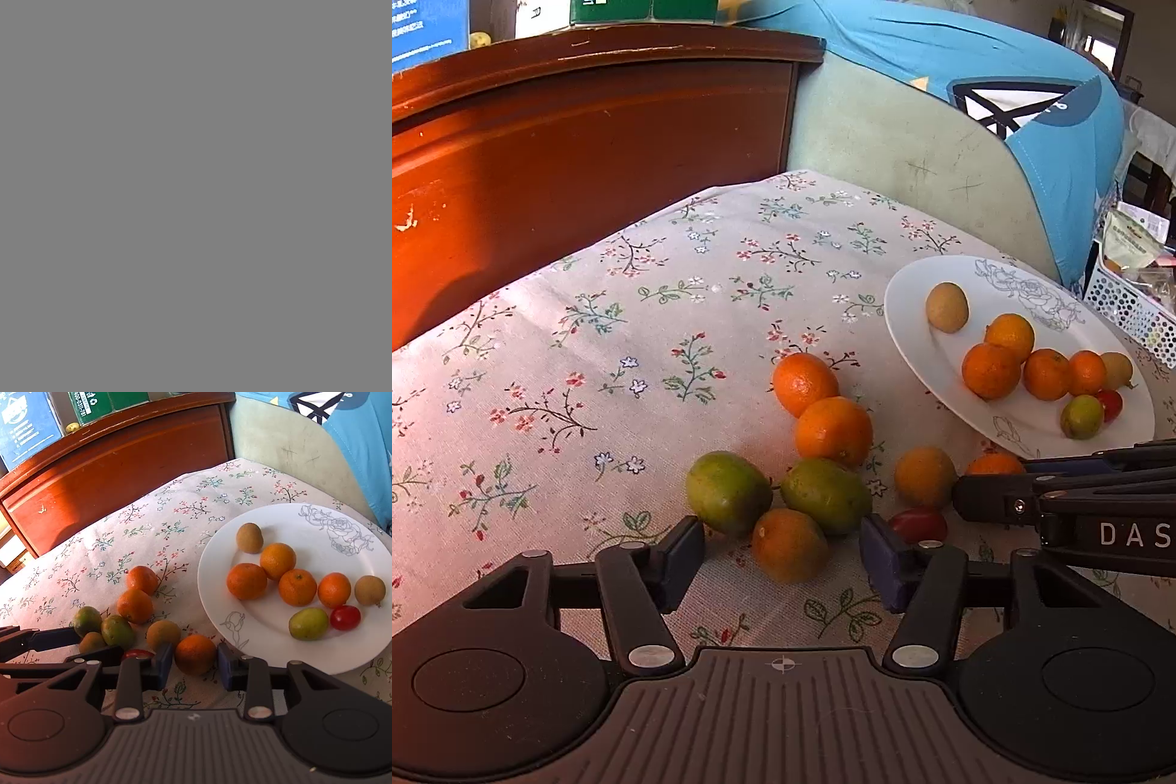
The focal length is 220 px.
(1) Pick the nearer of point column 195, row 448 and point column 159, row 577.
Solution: Point column 159, row 577
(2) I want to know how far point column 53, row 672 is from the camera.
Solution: 4.1 inches
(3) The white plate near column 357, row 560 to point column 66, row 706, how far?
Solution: 9.8 inches
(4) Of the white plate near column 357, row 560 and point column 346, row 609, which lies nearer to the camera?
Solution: Point column 346, row 609
